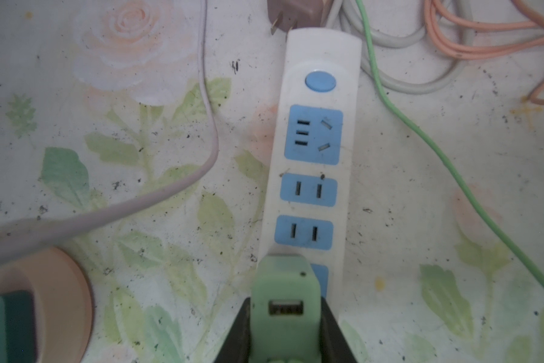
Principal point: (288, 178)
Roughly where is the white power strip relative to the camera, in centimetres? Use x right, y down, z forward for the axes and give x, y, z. (1.8, -2.0, 12.6)
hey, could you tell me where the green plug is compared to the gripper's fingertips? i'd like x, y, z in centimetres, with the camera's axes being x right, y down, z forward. (0.2, -1.2, -1.8)
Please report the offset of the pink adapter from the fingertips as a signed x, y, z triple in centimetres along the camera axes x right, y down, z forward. (0.9, -17.4, 5.6)
